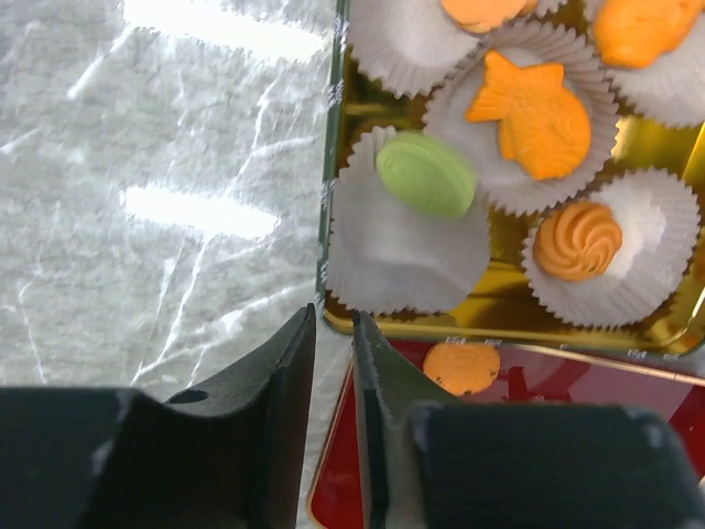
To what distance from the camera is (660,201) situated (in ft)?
0.684

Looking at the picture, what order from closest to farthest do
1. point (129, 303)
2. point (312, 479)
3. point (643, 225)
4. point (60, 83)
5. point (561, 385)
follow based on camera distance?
point (60, 83) < point (643, 225) < point (129, 303) < point (561, 385) < point (312, 479)

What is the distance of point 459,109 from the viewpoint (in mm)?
179

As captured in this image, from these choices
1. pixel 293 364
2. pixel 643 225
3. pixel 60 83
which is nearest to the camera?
pixel 293 364

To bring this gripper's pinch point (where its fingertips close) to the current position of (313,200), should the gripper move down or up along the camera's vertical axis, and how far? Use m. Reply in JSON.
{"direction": "up", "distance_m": 0.051}

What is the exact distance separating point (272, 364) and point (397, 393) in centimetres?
3.1

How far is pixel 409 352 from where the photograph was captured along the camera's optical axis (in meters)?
0.239

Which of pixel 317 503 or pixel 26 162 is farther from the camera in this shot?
pixel 317 503

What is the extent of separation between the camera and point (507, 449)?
0.031m

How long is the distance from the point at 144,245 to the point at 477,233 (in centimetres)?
16.4

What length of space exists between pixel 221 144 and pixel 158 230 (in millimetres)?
56

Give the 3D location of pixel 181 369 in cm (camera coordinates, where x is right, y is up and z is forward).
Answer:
(-9.9, -6.0, 25.0)

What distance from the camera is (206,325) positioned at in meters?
0.239

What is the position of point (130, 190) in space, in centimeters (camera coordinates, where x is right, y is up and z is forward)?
(-10.7, 3.7, 20.8)

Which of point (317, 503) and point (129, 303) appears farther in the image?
point (317, 503)

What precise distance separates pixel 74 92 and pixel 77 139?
0.068 ft

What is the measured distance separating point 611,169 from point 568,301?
6.5 centimetres

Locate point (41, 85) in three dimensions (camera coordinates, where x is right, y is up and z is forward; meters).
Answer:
(-0.137, 0.080, 0.188)

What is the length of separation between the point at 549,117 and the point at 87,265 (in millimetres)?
232

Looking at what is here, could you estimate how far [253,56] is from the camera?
186 mm

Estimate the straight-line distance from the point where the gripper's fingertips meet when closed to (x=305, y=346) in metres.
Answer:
0.026

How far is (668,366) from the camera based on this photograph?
0.791 ft

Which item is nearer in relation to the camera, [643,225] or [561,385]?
[643,225]

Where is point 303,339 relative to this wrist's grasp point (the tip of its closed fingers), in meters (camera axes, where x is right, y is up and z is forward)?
(-0.007, -0.002, -0.034)

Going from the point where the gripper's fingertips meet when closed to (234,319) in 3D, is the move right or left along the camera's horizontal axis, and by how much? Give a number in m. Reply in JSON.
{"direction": "left", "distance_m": 0.058}

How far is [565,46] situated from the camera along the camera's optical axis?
0.165 m

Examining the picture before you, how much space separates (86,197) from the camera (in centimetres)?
20.9
